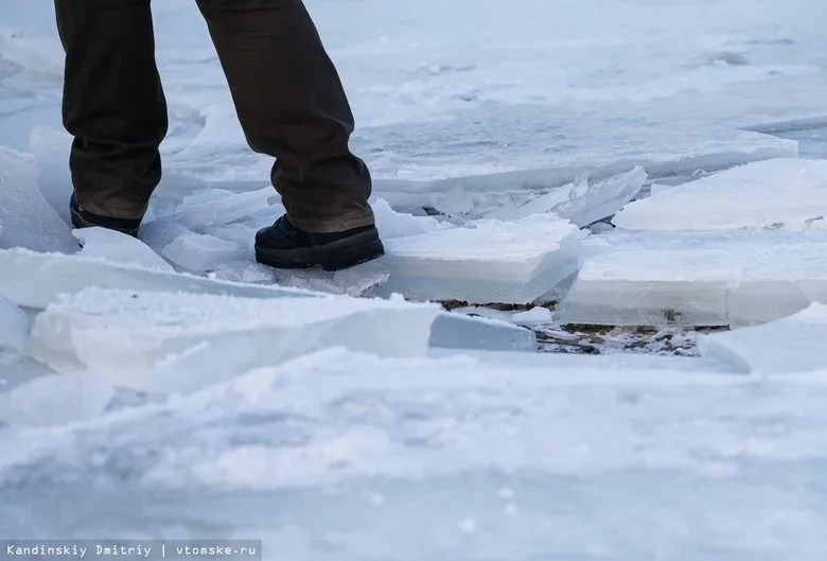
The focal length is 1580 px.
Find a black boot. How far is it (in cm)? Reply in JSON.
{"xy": [316, 246], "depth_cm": 331.7}
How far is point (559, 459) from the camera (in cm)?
230.7
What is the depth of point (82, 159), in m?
3.496
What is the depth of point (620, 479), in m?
2.267
